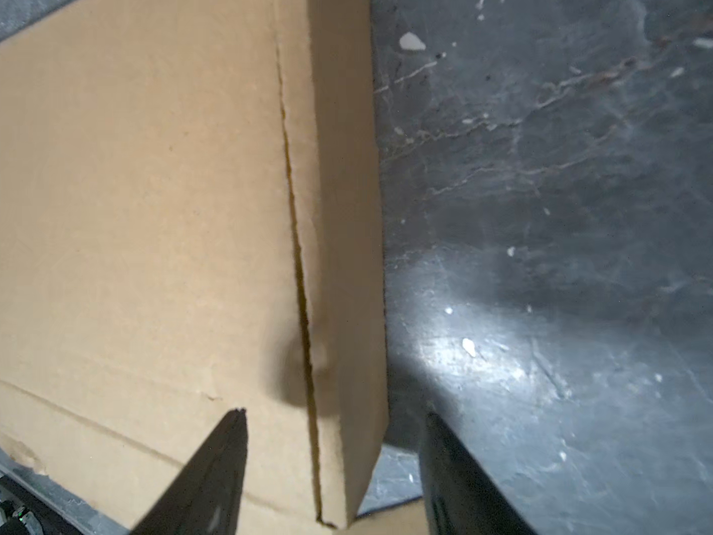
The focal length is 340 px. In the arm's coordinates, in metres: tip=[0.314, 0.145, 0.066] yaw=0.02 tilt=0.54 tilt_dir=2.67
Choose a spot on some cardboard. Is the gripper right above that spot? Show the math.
Cardboard: pixel (151, 153)
Spot straight below the gripper: (339, 411)
Offset right in the image ≈ -0.067 m
Offset up in the image ≈ 0.070 m
Image right, in the arm's axes = (cos(yaw), sin(yaw)) = (cos(0.02), sin(0.02)) = (1.000, 0.020)
Image up, in the arm's axes = (-sin(yaw), cos(yaw)) = (-0.020, 1.000)
Move = offset right * image right + offset up * image up = -0.067 * (1.000, 0.020) + 0.070 * (-0.020, 1.000) = (-0.068, 0.069) m
New position = tip + move = (0.314, 0.145) + (-0.068, 0.069) = (0.246, 0.214) m
Distance to move = sqrt((-0.068)^2 + 0.069^2) = 0.097 m
Lined up (within 0.02 m)? 0.097 >= 0.02, so no
